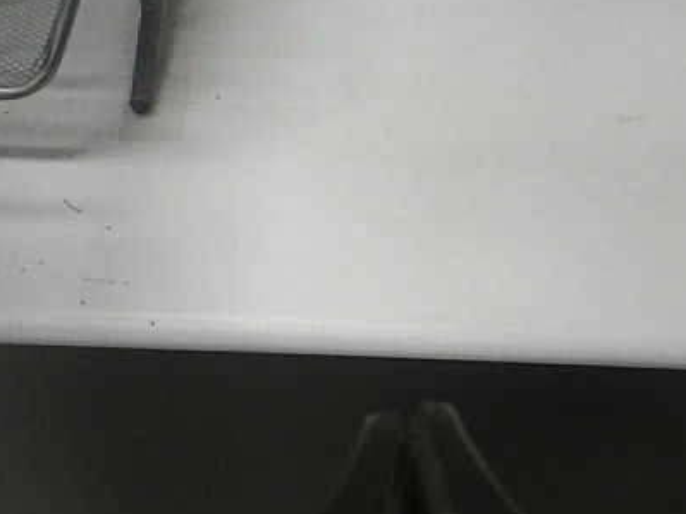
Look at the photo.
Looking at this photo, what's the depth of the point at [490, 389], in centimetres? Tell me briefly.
The point at [490, 389] has a depth from the camera of 88.3 centimetres.

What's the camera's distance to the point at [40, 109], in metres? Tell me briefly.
In camera coordinates, the point at [40, 109] has a depth of 0.424 metres.

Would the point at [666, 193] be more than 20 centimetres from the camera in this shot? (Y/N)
Y

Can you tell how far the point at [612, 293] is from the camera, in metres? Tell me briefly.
From where the picture was taken, the point at [612, 293] is about 0.376 metres away.

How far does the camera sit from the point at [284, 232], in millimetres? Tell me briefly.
Looking through the camera, the point at [284, 232] is about 393 millimetres away.

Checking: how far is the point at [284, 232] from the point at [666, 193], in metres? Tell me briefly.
From the point at [284, 232] to the point at [666, 193] it is 0.183 metres.

